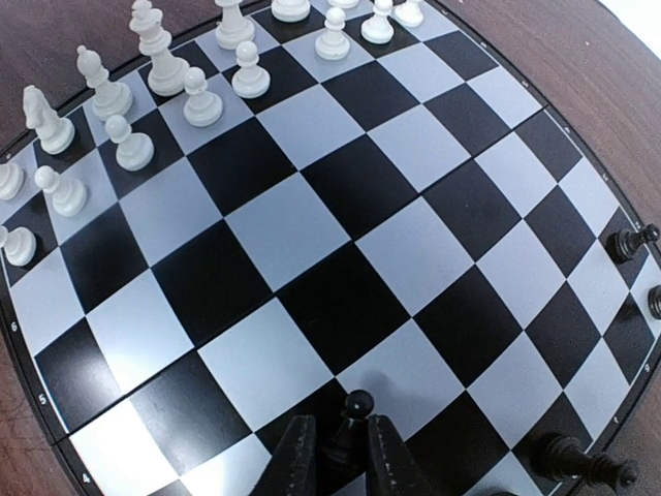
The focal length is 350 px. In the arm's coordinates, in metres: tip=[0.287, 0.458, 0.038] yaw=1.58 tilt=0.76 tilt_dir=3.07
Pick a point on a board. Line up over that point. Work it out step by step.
Board: at (310, 238)
Going straight down, the gripper lands at: (341, 433)
Offset right in the image ≈ -0.009 m
Offset up in the image ≈ 0.062 m
Image right, in the arm's axes = (cos(yaw), sin(yaw)) = (cos(1.58), sin(1.58)) = (-0.009, 1.000)
Image up, in the arm's axes = (-sin(yaw), cos(yaw)) = (-1.000, -0.009)
Move = offset right × image right + offset up × image up = -0.009 × (-0.009, 1.000) + 0.062 × (-1.000, -0.009) = (-0.062, -0.010) m
New position = tip + move = (0.287, 0.458) + (-0.062, -0.010) = (0.225, 0.448) m
Distance to move = √((-0.062)² + (-0.010)²) = 0.063 m
Lined up before the move (within 0.02 m)? 0.063 ≥ 0.02, so no
